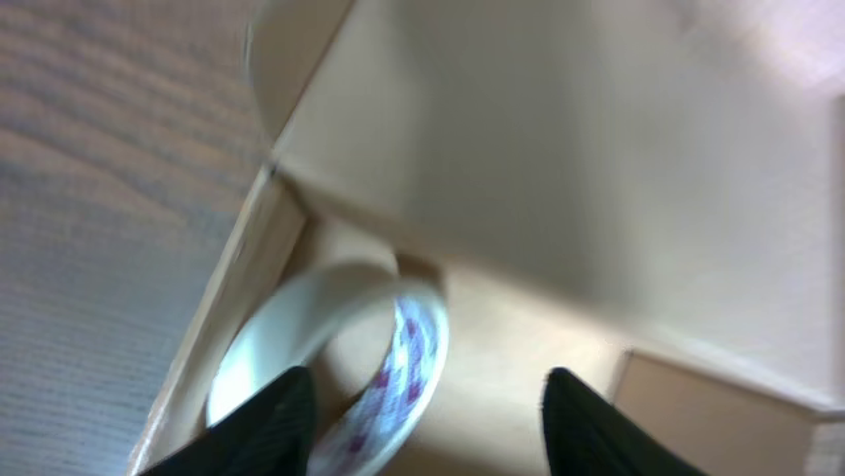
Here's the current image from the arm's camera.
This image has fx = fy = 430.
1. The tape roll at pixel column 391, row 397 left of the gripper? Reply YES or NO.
YES
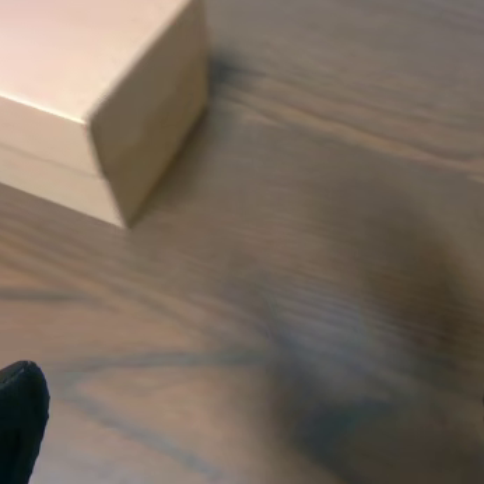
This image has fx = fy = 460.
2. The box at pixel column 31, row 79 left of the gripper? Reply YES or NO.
YES
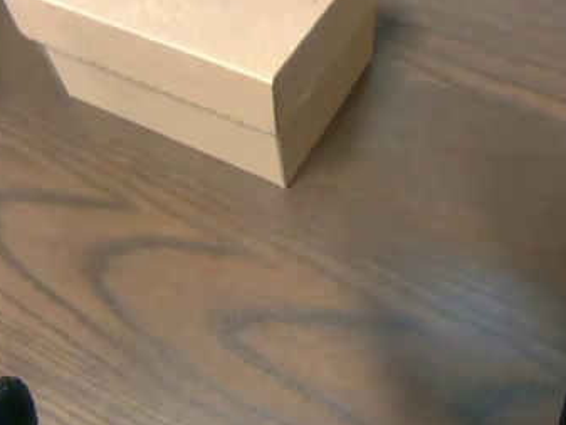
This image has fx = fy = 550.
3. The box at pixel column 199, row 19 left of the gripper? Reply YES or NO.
YES
